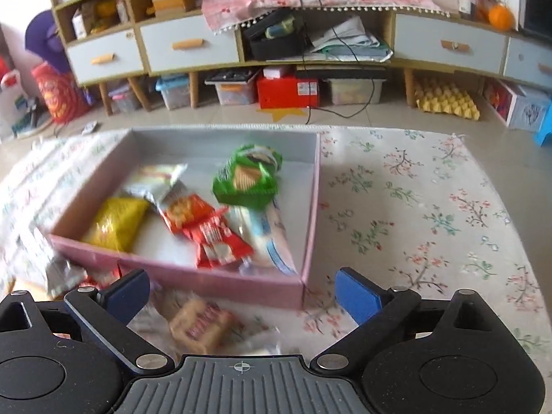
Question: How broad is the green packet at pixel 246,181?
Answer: Approximately 0.05 m.

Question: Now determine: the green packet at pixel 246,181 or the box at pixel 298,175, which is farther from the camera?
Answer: the box

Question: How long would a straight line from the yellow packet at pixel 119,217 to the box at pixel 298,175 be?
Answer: 0.20 m

